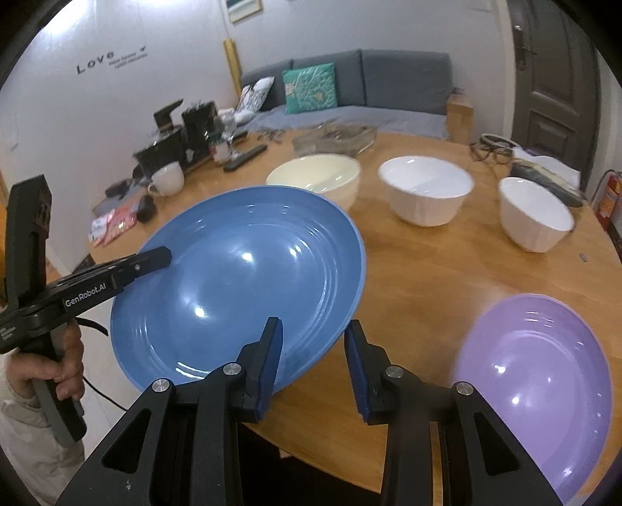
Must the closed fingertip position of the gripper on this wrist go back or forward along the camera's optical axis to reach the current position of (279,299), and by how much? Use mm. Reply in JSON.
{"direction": "forward", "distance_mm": 54}

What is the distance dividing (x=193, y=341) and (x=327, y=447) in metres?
0.130

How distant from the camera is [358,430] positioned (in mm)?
138

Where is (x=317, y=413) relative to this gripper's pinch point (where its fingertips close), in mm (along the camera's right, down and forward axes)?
(5, 73, 23)

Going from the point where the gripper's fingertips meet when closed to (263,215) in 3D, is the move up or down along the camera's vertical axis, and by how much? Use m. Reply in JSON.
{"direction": "up", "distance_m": 0.082}

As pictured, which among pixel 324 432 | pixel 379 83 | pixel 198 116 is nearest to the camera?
pixel 324 432

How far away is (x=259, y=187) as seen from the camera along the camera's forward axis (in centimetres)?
21.3

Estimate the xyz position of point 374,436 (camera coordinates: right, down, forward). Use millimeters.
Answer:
(46, 121, 132)

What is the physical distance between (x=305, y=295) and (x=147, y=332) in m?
0.134

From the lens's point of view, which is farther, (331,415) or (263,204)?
(263,204)

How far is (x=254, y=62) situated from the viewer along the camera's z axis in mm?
1596

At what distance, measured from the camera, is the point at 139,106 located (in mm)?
1149

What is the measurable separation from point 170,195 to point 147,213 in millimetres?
90

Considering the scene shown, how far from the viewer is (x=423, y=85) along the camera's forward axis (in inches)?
42.32

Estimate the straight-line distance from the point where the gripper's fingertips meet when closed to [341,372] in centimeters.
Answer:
6.9

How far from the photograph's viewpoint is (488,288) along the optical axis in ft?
0.647

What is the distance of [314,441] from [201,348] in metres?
0.111

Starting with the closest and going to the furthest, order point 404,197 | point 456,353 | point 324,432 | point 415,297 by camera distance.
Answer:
point 324,432 → point 456,353 → point 415,297 → point 404,197

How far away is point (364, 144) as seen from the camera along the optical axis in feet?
1.524

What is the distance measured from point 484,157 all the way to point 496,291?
0.404m

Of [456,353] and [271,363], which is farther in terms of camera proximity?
[456,353]

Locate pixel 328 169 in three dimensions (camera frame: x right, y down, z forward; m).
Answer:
(0.026, -0.136, 0.325)

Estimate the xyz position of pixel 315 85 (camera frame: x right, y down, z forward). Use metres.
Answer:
(0.041, -1.268, 1.356)

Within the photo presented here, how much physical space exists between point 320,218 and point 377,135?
0.519m

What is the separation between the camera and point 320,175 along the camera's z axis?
13.11 inches

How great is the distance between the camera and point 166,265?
7.57 inches

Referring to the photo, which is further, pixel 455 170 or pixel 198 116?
pixel 198 116
